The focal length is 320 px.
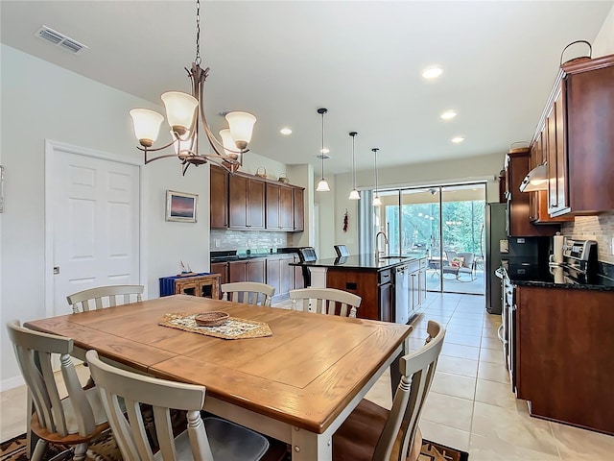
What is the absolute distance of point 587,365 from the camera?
2.04 m

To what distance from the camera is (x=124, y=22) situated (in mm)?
2383

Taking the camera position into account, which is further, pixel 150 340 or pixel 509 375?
pixel 509 375

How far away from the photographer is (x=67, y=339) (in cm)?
121

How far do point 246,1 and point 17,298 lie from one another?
3009 mm

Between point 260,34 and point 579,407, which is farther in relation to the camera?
point 260,34

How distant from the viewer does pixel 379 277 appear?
11.2 ft

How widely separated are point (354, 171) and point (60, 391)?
21.2 ft

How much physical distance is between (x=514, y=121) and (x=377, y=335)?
13.9ft

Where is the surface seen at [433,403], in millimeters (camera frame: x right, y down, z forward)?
(937, 1287, 2412)

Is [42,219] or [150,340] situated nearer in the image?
[150,340]

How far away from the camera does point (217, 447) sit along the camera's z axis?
49.7 inches

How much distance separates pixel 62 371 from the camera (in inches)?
49.7

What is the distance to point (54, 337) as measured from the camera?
1214mm

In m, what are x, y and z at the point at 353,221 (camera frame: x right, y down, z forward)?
(1.10, -0.22, 7.70)

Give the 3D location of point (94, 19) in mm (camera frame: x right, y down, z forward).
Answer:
(-1541, -1527, 2354)

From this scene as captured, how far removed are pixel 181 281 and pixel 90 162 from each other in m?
1.59

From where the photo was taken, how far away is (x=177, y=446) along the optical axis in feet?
4.11

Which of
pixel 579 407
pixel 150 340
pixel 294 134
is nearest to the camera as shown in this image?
pixel 150 340

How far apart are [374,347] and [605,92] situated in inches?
80.8

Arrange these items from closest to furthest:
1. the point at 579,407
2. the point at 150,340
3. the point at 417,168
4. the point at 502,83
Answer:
the point at 150,340, the point at 579,407, the point at 502,83, the point at 417,168

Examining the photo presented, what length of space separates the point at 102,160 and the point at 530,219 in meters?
4.93

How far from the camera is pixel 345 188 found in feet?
25.7
